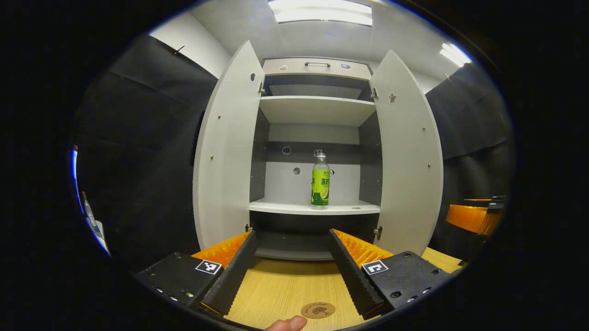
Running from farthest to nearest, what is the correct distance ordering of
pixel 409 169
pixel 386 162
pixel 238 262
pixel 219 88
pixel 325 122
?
1. pixel 325 122
2. pixel 386 162
3. pixel 409 169
4. pixel 219 88
5. pixel 238 262

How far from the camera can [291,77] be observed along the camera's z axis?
0.548m

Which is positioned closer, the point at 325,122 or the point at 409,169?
the point at 409,169

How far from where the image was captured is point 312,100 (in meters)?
0.520

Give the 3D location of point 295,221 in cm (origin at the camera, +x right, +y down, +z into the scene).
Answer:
(-1.0, 30.9, 71.4)

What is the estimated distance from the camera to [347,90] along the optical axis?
0.616 metres

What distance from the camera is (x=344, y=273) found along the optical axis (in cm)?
8.4

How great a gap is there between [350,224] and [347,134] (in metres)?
0.547

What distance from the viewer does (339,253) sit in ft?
0.344

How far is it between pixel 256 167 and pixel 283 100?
0.323 meters

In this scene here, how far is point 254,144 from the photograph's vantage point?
0.540m

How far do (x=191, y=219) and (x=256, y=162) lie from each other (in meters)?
0.819

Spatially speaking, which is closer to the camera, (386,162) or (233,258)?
(233,258)

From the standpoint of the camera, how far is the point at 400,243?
0.292 m

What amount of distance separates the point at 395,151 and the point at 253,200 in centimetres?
55.9

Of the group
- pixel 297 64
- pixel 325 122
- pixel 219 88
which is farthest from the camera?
pixel 325 122

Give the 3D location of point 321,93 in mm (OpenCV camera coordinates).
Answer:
(122, -436, 671)

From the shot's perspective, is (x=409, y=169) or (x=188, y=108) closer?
(x=409, y=169)

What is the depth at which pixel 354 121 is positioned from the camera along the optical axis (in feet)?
2.212

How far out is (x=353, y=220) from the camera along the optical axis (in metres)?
0.710

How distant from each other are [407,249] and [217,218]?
0.468 meters

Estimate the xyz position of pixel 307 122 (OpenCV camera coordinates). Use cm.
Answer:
(5.1, -27.2, 73.9)

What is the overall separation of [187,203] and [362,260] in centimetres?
114.4
